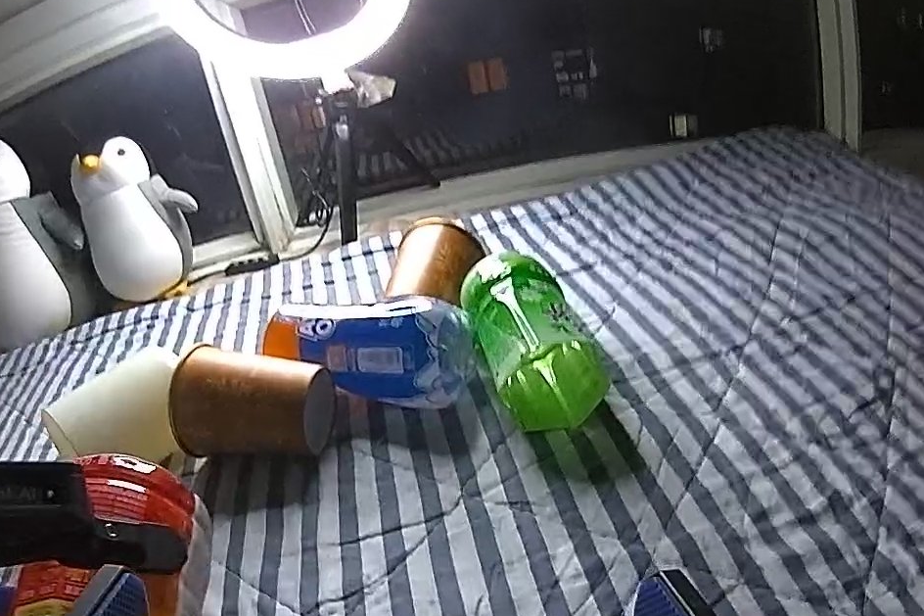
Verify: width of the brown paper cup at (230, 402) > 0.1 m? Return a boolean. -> False
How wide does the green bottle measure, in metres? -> 0.057 m
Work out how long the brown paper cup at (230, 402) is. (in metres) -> 0.099 m
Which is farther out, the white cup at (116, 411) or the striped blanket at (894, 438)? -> The white cup
